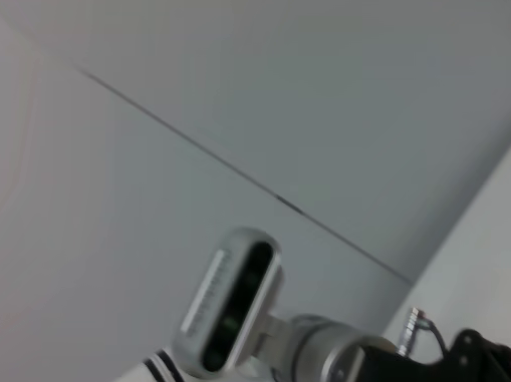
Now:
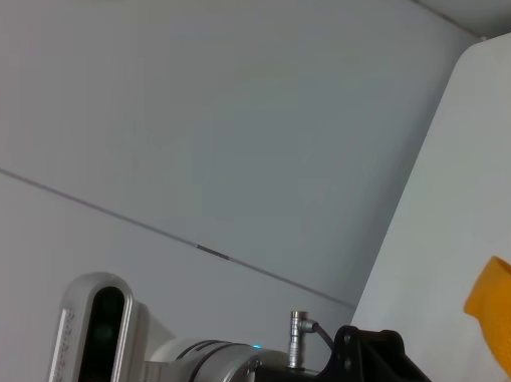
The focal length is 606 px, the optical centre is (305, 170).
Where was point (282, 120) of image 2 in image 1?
[380, 92]
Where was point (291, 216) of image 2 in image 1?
[369, 185]
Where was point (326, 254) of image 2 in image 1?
[395, 228]
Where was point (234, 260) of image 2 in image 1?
[307, 215]
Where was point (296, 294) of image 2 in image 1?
[359, 259]
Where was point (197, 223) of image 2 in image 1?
[280, 174]
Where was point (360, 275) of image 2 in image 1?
[423, 255]
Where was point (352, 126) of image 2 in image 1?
[447, 111]
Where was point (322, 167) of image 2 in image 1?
[409, 145]
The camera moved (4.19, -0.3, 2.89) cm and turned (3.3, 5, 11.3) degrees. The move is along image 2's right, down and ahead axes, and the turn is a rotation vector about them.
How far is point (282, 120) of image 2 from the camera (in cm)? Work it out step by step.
Same point in image 1: (380, 92)
Lens distortion: small
Without the rotation = (380, 92) rotated by (-3.3, -5, -11.3) degrees = (314, 120)
Parallax in x = 314 − 282 = 32 px
Pixels from centre = 314 − 305 = 9 px
Depth = (focal length × move right − pixels from centre × move ahead) / parallax = (606 × 4.19 − 9 × 2.89) / 32 = (2539.14 − 26.01) / 32 = 2513.13 / 32 = 78.5 cm
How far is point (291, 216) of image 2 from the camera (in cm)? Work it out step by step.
Same point in image 1: (369, 185)
Lens distortion: small
Without the rotation = (369, 185) rotated by (-3.3, -5, -11.3) degrees = (321, 212)
Parallax in x = 321 − 291 = 30 px
Pixels from centre = 321 − 305 = 16 px
Depth = (focal length × move right − pixels from centre × move ahead) / parallax = (606 × 4.19 − 16 × 2.89) / 30 = (2539.14 − 46.24) / 30 = 2492.9 / 30 = 83.1 cm
